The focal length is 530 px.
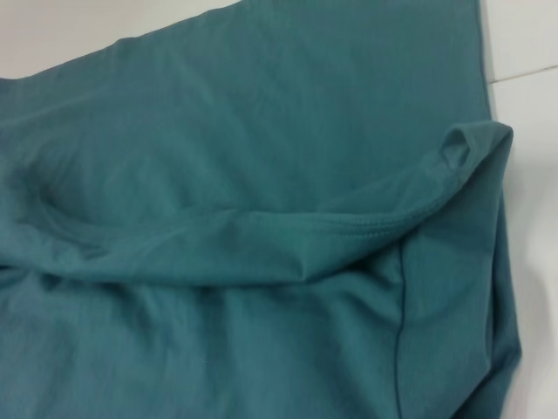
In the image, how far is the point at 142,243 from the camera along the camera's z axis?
352 millimetres

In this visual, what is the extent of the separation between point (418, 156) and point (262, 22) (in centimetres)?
24.6

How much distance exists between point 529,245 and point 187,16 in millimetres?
440

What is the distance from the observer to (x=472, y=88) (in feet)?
1.062

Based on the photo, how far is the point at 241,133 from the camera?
0.389 m

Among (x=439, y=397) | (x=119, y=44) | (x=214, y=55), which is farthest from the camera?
(x=119, y=44)

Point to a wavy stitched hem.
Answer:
(349, 229)

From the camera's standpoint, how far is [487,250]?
0.252m

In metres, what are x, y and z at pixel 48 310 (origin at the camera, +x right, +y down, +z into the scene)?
(-0.154, 0.065, 0.349)

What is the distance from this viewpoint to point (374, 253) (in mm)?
278

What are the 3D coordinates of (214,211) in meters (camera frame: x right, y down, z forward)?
(-0.045, 0.000, 0.345)

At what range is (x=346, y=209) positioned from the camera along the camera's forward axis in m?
0.299

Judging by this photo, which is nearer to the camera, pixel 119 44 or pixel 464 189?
pixel 464 189

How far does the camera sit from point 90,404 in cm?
28.7

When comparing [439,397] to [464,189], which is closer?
[439,397]

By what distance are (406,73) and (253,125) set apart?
11.4 centimetres

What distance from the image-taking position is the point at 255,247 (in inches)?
12.18

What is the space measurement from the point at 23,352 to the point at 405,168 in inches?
10.27
